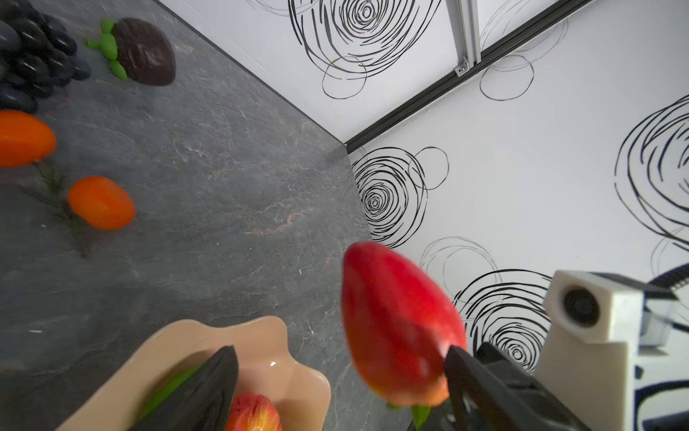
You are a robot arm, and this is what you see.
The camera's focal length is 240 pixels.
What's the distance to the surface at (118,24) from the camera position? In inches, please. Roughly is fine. 10 inches
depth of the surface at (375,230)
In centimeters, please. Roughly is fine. 78 centimeters
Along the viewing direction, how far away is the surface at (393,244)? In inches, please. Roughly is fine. 29 inches
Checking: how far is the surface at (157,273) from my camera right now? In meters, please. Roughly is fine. 0.23 meters
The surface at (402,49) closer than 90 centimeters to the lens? Yes
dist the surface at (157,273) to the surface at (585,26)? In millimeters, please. 958 millimeters
